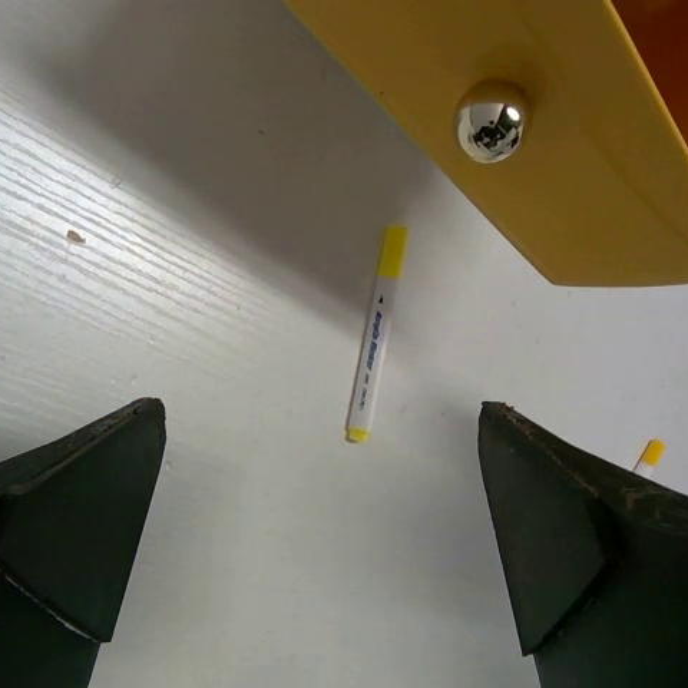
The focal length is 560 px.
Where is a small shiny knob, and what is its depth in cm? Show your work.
Position in the image: (490, 121)
Edges: (491, 82), (491, 162)
Size in the image = 162 − 82 = 80 px
Real size ≈ 2.2 cm
Distance from the camera = focal length × real size ÷ size in the image = 560 × 2.2 ÷ 80 = 15.4 cm
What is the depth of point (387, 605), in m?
0.337
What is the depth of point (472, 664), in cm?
38.9
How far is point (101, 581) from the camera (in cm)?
11.1
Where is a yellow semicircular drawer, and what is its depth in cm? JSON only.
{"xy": [634, 182], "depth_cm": 17.4}
